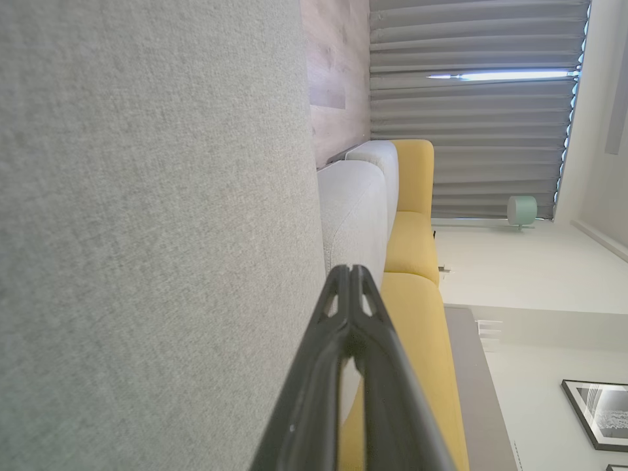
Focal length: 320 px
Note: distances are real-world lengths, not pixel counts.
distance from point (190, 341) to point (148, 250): 2.0 inches
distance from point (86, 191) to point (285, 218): 6.4 inches
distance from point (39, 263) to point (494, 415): 58.8 inches
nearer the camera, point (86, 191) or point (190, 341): point (86, 191)
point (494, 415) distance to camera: 45.3 inches
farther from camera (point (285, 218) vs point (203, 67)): point (285, 218)
